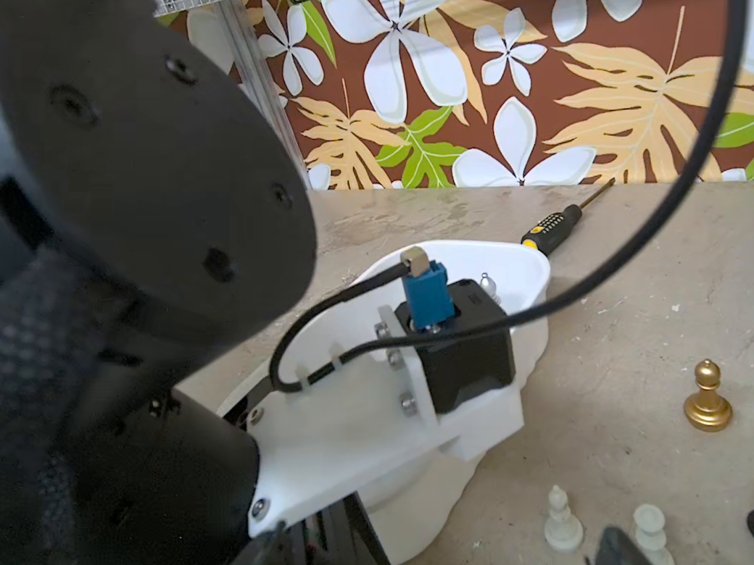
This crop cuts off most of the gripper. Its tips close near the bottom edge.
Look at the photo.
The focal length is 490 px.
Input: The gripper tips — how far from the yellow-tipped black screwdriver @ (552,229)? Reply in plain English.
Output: Straight-line range from the fingertips to the yellow-tipped black screwdriver @ (552,229): 0.423m.
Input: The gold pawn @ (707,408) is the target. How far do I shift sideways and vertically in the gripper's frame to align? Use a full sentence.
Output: Aligning the claw with the gold pawn @ (707,408) in the gripper's own frame takes 0.156m right and 0.102m down.
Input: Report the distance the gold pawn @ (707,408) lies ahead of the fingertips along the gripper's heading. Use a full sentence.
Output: The forward distance from the fingertips along the gripper's axis to the gold pawn @ (707,408) is 0.162m.
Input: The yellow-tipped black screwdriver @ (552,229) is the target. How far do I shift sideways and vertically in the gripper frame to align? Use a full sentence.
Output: The alignment correction needed for the yellow-tipped black screwdriver @ (552,229) in gripper coordinates is 0.113m right and 0.091m down.
